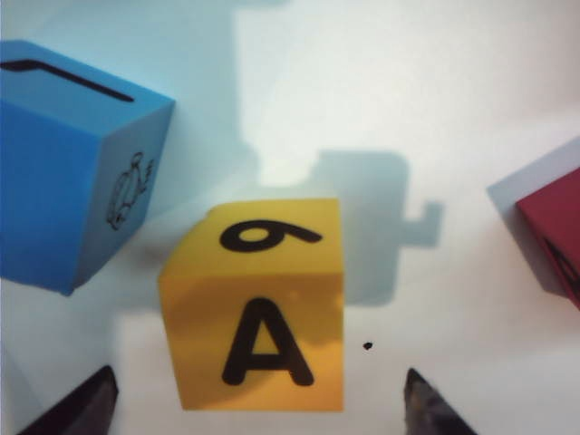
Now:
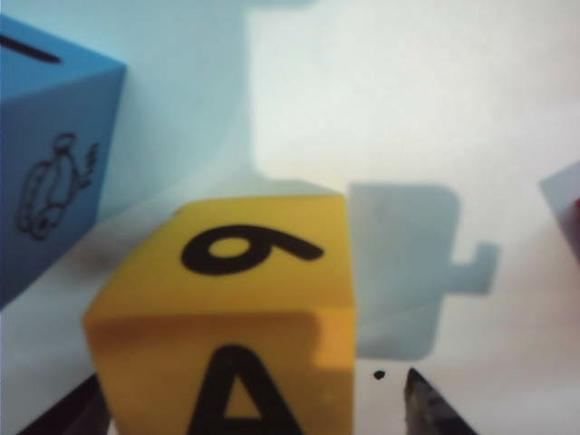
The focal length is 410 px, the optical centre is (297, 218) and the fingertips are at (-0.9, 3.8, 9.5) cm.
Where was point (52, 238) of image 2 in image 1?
[121, 229]
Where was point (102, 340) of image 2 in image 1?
[169, 295]
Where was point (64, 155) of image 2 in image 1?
[135, 168]
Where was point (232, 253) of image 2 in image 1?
[256, 238]
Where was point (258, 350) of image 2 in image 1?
[276, 302]
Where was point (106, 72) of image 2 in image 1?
[163, 107]
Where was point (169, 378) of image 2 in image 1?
[214, 323]
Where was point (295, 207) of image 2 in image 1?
[301, 208]
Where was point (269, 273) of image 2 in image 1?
[284, 251]
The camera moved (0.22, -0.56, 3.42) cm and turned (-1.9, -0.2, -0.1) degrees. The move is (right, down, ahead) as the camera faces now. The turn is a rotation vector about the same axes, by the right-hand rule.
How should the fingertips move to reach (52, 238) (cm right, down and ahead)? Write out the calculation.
Same point in image 1: (121, 229)
Lens distortion: small
Without the rotation = (121, 229) rotated by (1.9, 0.2, 0.1) degrees = (123, 215)
Shift in x = 123 − 52 = 71 px
Pixels from centre = 123 − 297 = -174 px
Depth = (focal length × move right − pixels from centre × move ahead) ÷ shift = (410 × 0.22 − (-174) × 3.42) ÷ 71 = (90.2 − (-595.08)) ÷ 71 = 685.28 ÷ 71 = 9.7 cm
Right of the camera = (x − centre x) × depth ÷ focal length = (52 − 297) × 9.7 ÷ 410 = -5.8 cm
Down from the camera = (y − centre y) × depth ÷ focal length = (238 − 218) × 9.7 ÷ 410 = 0.5 cm
From the fingertips = (right, down, depth) − fingertips = (-5.8, 0.5, 9.7) − (-0.9, 3.8, 9.5) = (-4.9, -3.3, 0.2) cm
Between the fingers? no
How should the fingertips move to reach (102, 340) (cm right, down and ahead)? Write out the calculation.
Same point in image 1: (169, 295)
Lens distortion: small
Without the rotation = (169, 295) rotated by (1.9, 0.2, 0.1) degrees = (171, 281)
Shift in x = 171 − 102 = 69 px
Pixels from centre = 171 − 297 = -126 px
Depth = (focal length × move right − pixels from centre × move ahead) ÷ shift = (410 × 0.22 − (-126) × 3.42) ÷ 69 = (90.2 − (-430.92)) ÷ 69 = 521.12 ÷ 69 = 7.6 cm
Right of the camera = (x − centre x) × depth ÷ focal length = (102 − 297) × 7.6 ÷ 410 = -3.6 cm
Down from the camera = (y − centre y) × depth ÷ focal length = (340 − 218) × 7.6 ÷ 410 = 2.3 cm
From the fingertips = (right, down, depth) − fingertips = (-3.6, 2.3, 7.6) − (-0.9, 3.8, 9.5) = (-2.7, -1.5, -1.9) cm
Between the fingers? no
